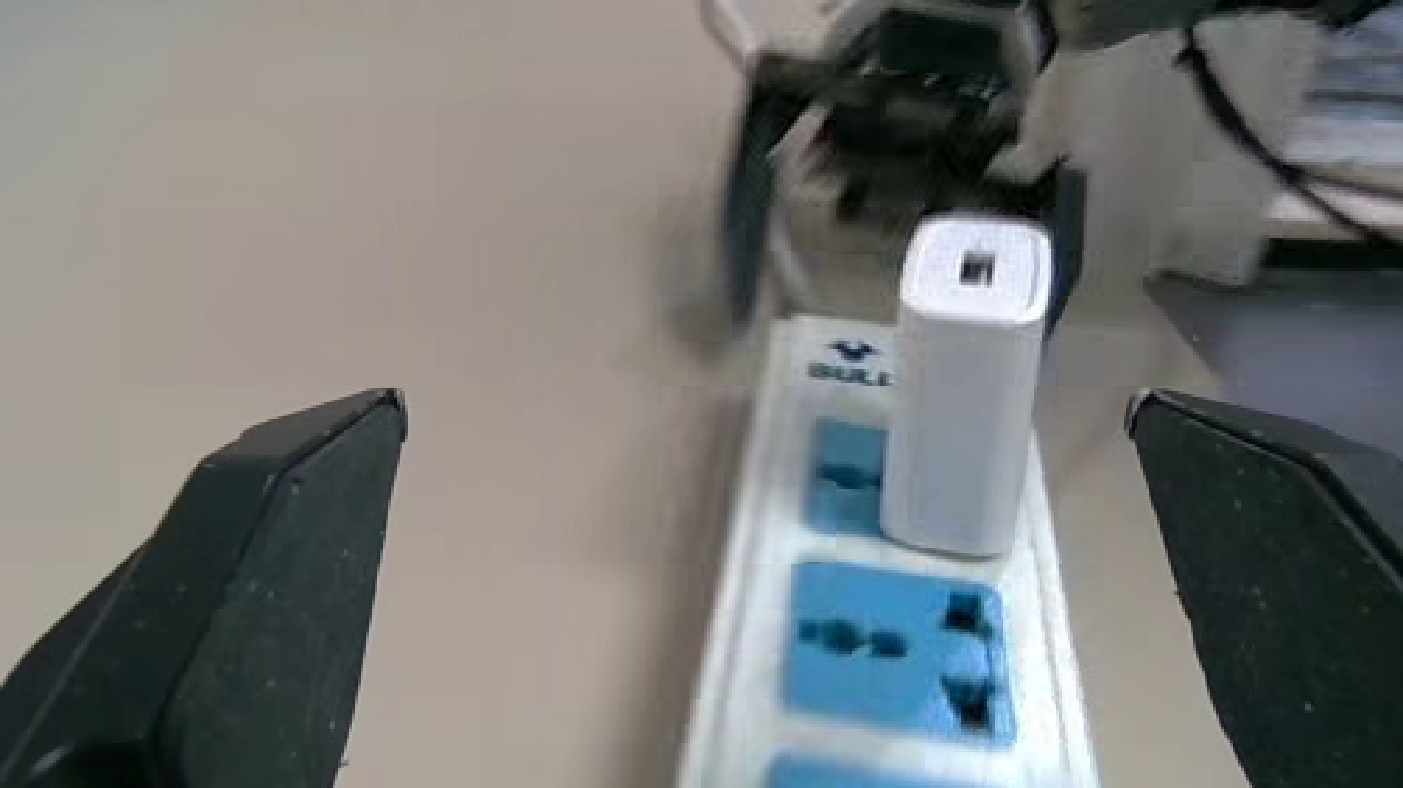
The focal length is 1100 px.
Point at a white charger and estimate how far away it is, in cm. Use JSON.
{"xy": [971, 387], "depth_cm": 18.8}
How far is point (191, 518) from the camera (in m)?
0.072
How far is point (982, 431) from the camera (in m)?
0.191
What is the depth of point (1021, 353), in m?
0.185
